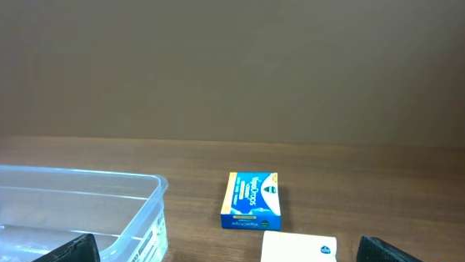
Should a centred tool travel towards or away from the left side of the frame to grab the container located at (38,205)?
Towards
If you faced the camera, which of your ears, left or right, would be nearer to the container located at (38,205)?
Right
